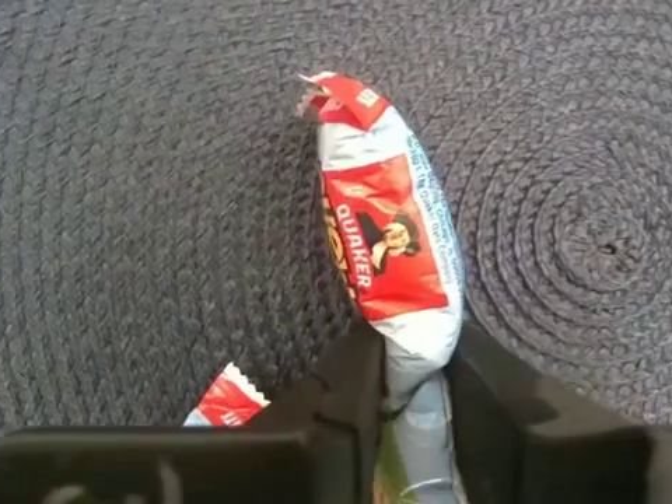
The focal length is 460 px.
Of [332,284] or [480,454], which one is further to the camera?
[332,284]

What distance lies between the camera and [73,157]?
0.112m

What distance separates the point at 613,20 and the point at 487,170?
50 millimetres

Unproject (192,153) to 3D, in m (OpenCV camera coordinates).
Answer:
(-0.034, -0.024, 0.111)

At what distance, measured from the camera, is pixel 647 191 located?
110mm

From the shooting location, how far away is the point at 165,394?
0.111 metres

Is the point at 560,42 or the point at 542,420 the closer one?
the point at 542,420

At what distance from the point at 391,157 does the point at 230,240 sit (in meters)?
0.046

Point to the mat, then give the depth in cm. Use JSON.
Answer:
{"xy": [81, 167], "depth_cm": 11.2}

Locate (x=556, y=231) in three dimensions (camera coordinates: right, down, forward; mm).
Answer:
(55, -5, 110)

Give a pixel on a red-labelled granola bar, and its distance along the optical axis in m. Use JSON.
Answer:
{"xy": [391, 259], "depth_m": 0.084}

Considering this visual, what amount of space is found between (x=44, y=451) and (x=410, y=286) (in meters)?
0.060

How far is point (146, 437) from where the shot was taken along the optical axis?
0.037 m

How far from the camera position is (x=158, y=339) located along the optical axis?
0.365 feet

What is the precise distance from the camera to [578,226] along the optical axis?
110mm

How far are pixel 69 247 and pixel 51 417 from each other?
0.041m

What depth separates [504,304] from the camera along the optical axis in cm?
11.0

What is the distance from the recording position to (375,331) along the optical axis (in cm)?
9.1

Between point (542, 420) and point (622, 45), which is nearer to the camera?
point (542, 420)
